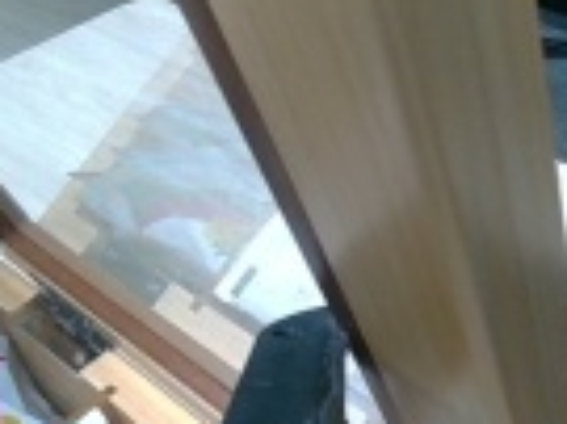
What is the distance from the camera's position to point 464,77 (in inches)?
2.51

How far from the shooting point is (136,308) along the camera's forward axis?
9.98 inches

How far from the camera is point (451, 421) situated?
93mm

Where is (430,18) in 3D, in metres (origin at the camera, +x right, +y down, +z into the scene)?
(0.010, -0.013, 0.061)

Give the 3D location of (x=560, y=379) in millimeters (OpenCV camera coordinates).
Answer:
(27, 16, 85)

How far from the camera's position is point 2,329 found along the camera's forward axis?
299mm

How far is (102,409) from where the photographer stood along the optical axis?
0.260 m

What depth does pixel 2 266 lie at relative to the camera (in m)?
0.307

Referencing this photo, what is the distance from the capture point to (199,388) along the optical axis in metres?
0.234

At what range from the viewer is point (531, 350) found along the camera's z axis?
8.1 cm

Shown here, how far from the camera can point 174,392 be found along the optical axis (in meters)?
0.247
